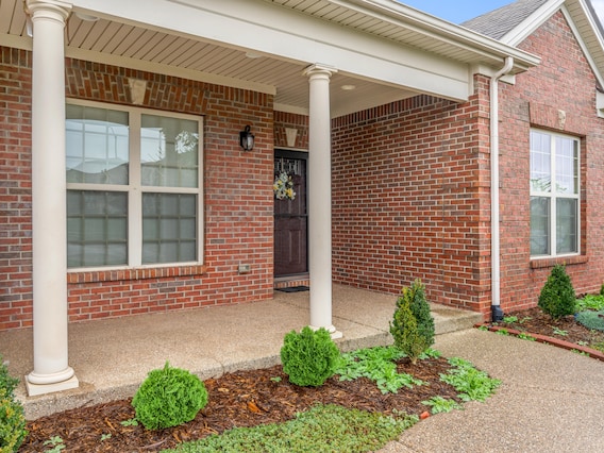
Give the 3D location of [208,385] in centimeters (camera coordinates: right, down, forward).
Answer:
(-67, 114, 317)

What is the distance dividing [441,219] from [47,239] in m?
4.44

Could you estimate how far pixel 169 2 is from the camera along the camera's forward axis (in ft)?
10.6

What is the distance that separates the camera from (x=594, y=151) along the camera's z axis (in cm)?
706

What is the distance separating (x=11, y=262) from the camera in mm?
4160

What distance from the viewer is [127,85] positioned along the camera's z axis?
4772 millimetres

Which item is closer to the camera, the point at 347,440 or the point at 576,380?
the point at 347,440

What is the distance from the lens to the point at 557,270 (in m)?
5.23

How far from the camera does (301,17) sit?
3.92 metres

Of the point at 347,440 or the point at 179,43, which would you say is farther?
the point at 179,43

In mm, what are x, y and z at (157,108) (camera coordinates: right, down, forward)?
(-1637, -1334, 5029)

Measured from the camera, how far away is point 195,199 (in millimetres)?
5402

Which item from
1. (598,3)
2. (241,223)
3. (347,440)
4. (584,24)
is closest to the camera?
(347,440)

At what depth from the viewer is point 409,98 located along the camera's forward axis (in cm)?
605

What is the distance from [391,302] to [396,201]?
141cm

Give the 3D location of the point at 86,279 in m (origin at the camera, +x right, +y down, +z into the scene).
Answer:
(-2.22, 0.54, 4.55)

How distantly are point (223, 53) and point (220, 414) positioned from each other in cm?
351

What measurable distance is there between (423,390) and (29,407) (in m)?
2.63

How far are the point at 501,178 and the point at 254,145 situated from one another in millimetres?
3099

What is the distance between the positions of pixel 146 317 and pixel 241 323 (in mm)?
1096

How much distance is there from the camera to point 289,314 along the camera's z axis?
16.4ft

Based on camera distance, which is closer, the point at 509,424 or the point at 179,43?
the point at 509,424

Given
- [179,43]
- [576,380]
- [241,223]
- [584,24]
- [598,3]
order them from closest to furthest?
1. [576,380]
2. [179,43]
3. [241,223]
4. [584,24]
5. [598,3]
